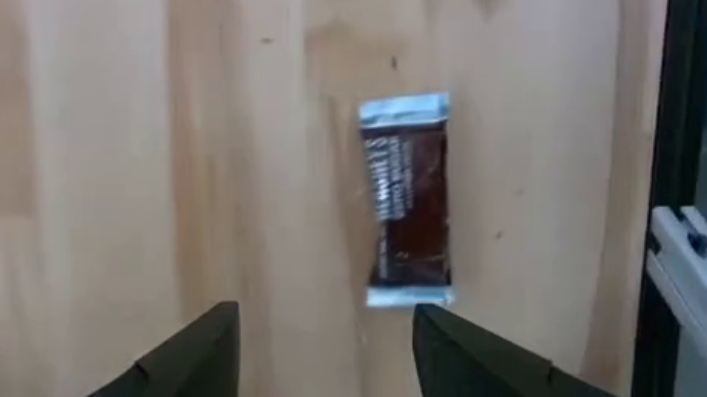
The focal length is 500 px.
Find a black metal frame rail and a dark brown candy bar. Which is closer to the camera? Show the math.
Black metal frame rail: at (677, 189), depth ≈ 19.5 cm
Dark brown candy bar: at (407, 200), depth ≈ 17.0 cm
Compare the depths: 17.0 < 19.5
Answer: dark brown candy bar
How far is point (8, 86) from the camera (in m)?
0.159
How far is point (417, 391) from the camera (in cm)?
19.4
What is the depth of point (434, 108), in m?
0.169
